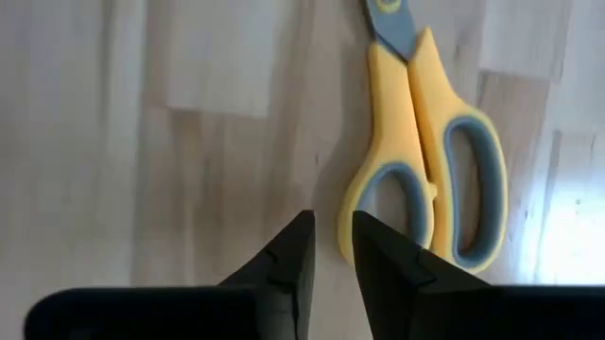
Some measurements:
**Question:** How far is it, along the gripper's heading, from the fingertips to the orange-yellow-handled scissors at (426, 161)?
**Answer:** ~0.8 inches.

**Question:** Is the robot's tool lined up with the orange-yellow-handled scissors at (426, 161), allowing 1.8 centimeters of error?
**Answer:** No.

